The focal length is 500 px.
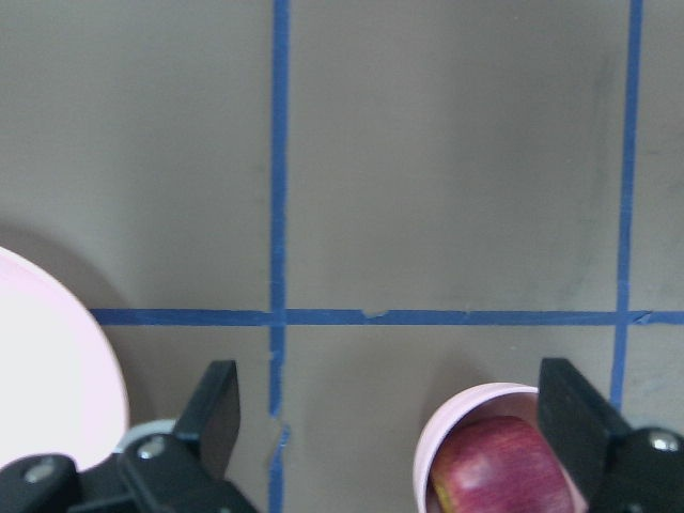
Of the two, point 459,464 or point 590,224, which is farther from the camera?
point 590,224

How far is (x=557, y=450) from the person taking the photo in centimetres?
13.3

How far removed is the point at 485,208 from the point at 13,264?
0.275 m

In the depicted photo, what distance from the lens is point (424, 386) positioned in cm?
33.1

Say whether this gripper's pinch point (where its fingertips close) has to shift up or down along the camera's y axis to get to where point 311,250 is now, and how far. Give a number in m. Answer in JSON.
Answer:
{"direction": "up", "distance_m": 0.041}

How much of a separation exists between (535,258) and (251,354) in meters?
0.198

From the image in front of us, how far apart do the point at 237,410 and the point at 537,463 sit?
21.4cm

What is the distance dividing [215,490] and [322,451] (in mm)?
254

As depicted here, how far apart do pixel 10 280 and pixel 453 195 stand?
259mm

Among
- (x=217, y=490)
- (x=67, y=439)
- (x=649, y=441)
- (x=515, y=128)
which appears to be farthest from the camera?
(x=515, y=128)

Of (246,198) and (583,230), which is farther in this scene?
(583,230)

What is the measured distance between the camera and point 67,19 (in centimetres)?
27.5

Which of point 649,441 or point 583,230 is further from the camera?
point 583,230

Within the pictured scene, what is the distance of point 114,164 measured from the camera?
11.21 inches

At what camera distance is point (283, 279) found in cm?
30.8

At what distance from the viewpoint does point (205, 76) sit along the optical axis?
0.953 feet

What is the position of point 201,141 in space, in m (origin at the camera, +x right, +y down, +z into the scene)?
(-0.087, -0.066, 0.293)

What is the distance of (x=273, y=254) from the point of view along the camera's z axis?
30.6 centimetres

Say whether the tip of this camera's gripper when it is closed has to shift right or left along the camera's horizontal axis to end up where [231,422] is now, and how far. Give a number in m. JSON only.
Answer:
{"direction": "left", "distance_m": 0.044}

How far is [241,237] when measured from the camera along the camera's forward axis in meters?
0.301

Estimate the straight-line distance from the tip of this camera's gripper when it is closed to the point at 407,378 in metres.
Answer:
0.177

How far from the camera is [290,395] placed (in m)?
0.314

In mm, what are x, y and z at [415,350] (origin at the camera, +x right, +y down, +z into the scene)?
(42, 63, 328)

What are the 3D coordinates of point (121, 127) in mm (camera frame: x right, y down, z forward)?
(-130, -72, 284)

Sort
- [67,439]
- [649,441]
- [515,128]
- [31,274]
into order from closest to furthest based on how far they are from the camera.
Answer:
1. [649,441]
2. [31,274]
3. [67,439]
4. [515,128]

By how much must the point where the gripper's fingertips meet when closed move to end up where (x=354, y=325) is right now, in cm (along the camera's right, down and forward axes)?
(-0.9, 0.7, 16.0)

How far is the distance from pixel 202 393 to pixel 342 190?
0.665ft
